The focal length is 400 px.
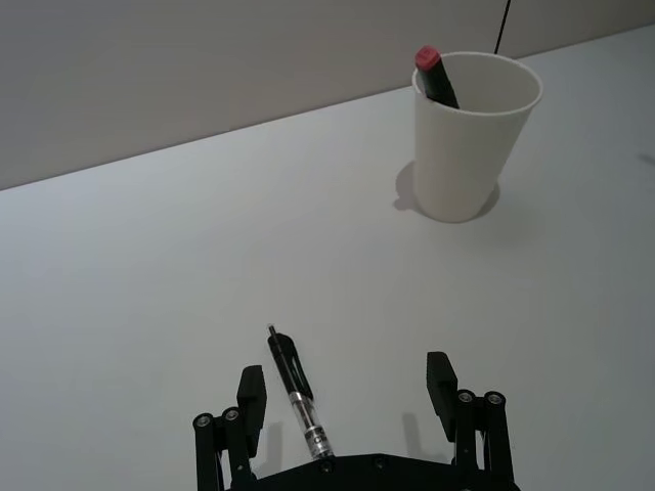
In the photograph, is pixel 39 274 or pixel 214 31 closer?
pixel 39 274

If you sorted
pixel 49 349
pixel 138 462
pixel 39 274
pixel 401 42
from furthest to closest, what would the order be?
pixel 401 42 > pixel 39 274 > pixel 49 349 > pixel 138 462

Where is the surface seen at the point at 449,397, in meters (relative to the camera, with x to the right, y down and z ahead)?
(0.048, 0.059, 0.157)

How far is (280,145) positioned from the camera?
1.460ft

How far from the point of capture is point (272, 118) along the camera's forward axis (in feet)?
1.633

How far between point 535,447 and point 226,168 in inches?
14.05

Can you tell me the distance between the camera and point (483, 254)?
0.341 metres

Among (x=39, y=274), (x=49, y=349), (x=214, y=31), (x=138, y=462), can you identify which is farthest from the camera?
(x=214, y=31)

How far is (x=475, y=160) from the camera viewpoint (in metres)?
0.299

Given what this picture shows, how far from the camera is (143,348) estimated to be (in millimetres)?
290

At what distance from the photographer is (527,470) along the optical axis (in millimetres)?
241

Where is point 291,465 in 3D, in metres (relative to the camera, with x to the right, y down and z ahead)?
(-0.022, 0.133, 0.243)

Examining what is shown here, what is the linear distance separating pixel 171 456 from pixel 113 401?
0.189 feet

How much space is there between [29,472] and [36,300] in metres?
0.131

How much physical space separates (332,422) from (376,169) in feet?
0.832

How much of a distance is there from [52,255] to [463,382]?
13.72 inches

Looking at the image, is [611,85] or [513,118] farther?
[611,85]

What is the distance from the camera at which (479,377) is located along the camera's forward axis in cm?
27.5

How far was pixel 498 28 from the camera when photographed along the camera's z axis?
529mm

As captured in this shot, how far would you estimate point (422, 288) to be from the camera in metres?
0.320

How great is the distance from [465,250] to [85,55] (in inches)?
15.42

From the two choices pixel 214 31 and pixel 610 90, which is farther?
pixel 610 90

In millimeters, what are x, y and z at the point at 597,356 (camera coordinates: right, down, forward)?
(193, 78, 284)
